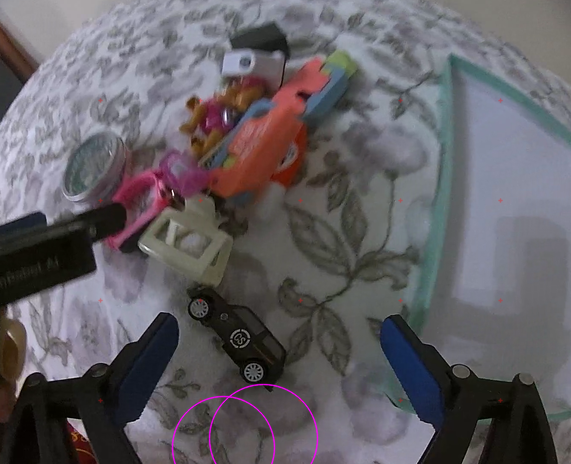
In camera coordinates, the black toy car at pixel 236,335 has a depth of 12.9 cm.
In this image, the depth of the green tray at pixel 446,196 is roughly 13.6 cm.
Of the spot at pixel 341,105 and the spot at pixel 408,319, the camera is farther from the spot at pixel 341,105.
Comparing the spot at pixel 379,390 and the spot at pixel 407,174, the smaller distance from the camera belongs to the spot at pixel 379,390.
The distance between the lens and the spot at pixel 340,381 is 14.2 cm.
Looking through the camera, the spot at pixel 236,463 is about 12.8 cm away.
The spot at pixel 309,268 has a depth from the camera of 16.4 cm.
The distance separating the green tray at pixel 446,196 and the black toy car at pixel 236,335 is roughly 14.4 cm.
